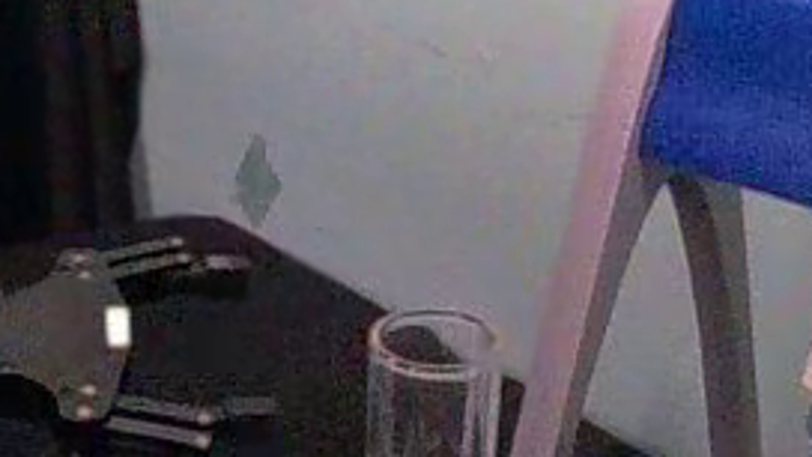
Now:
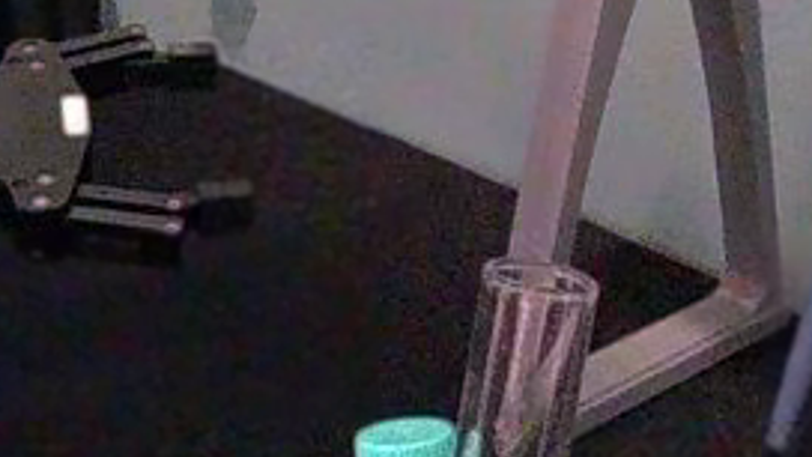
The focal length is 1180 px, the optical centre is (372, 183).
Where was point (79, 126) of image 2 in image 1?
[121, 338]
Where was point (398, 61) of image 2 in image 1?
[413, 249]
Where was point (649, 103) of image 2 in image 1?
[646, 316]
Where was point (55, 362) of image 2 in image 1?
out of view
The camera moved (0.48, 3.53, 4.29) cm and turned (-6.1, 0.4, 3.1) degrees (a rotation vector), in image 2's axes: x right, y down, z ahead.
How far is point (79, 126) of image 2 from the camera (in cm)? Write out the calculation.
Match in image 1: (121, 338)
Lens distortion: small
Without the rotation = (121, 338) rotated by (6.1, -0.4, -3.1) degrees = (120, 225)
Shift in y = 225 − 126 = 99 px
Pixels from centre = 225 − 183 = 42 px
Depth = (focal length × move down − pixels from centre × move ahead) / shift = (1180 × 3.53 − 42 × 4.29) / 99 = (4165.4 − 180.18) / 99 = 3985.22 / 99 = 40.3 cm
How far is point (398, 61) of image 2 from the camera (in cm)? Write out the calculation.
Match in image 1: (413, 249)
Lens distortion: small
Without the rotation = (413, 249) rotated by (6.1, -0.4, -3.1) degrees = (405, 121)
Shift in y = 121 − 61 = 60 px
Pixels from centre = 121 − 183 = -62 px
Depth = (focal length × move down − pixels from centre × move ahead) / shift = (1180 × 3.53 − (-62) × 4.29) / 60 = (4165.4 − (-265.98)) / 60 = 4431.38 / 60 = 73.9 cm
